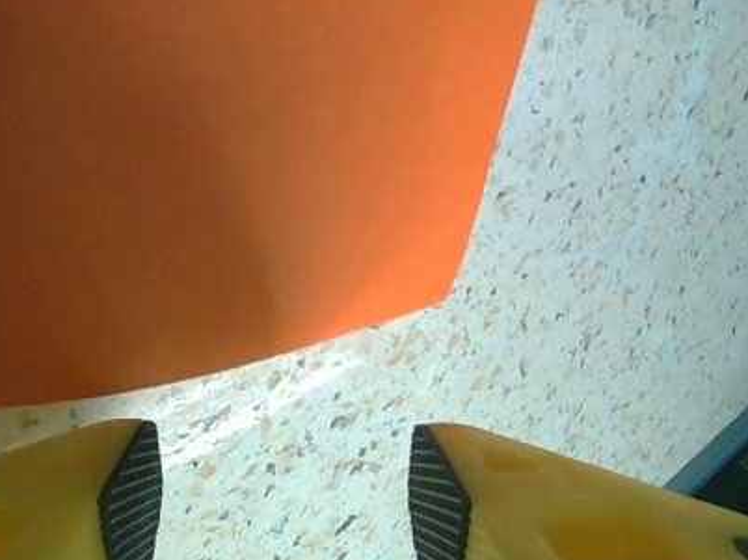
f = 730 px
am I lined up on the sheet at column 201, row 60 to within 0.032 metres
No

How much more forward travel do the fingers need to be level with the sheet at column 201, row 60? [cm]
1.8 centimetres

